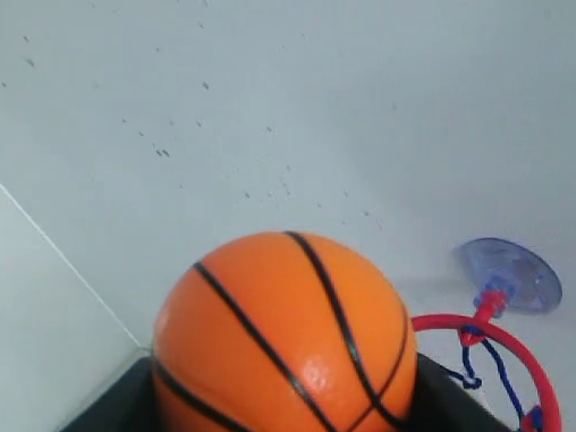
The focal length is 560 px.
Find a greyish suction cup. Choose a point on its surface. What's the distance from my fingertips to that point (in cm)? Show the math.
Where the fingertips would meet: at (281, 396), depth: about 12.0 cm
Greyish suction cup: at (511, 274), depth: about 21.7 cm
Forward = object depth - fingertip depth = 21.7 - 12.0 = 9.7 cm
Right of the fingertips: about 8.8 cm
Down from the fingertips: about -2.2 cm
Total distance = sqrt(forward^2 + right^2 + down^2) = sqrt(9.7^2 + 8.8^2 + (-2.2)^2) = 13.3 cm
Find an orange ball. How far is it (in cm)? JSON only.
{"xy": [284, 373], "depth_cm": 9.2}
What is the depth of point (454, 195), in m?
0.214
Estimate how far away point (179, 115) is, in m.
0.312
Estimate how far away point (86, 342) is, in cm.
83.4
